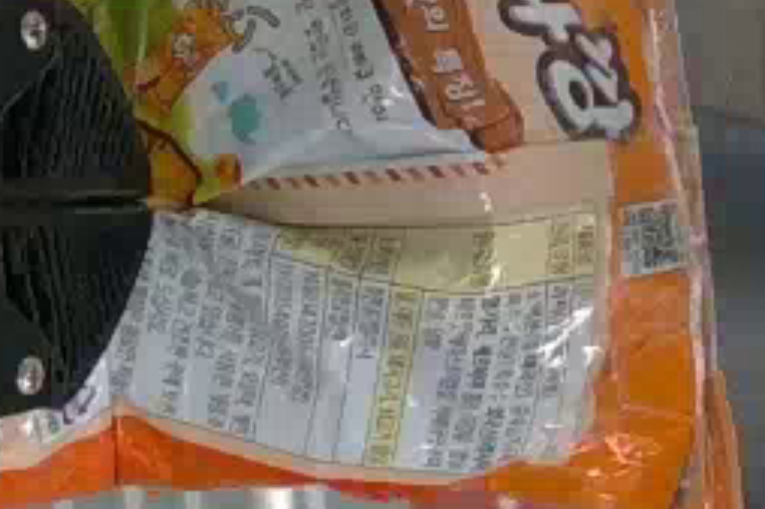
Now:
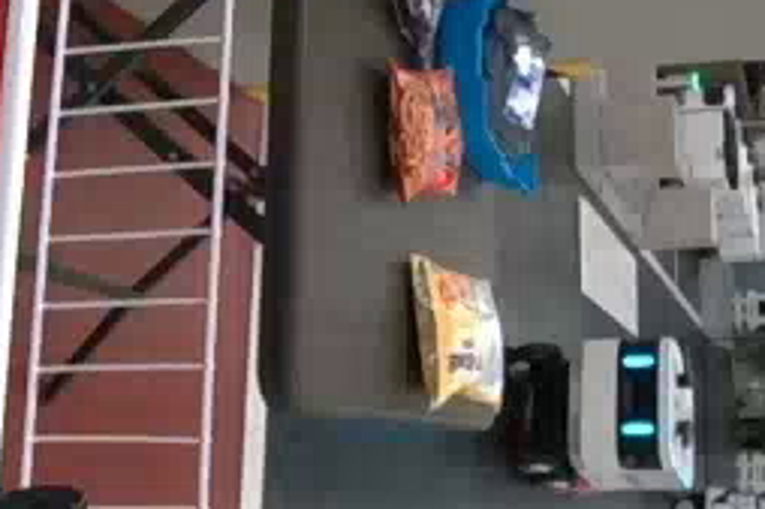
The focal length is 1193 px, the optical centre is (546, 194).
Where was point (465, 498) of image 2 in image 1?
out of view
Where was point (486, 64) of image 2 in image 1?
out of view
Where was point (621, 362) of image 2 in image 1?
out of view
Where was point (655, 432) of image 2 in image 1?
out of view
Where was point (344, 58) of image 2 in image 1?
out of view
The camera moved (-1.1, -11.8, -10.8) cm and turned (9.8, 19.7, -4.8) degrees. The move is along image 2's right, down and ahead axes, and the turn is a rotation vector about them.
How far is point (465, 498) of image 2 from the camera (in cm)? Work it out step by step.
Same point in image 1: out of view, so can't triangulate
Estimated depth ≈ 422.0 cm
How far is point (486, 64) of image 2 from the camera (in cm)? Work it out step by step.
Same point in image 1: out of view, so can't triangulate
Estimated depth ≈ 166.4 cm
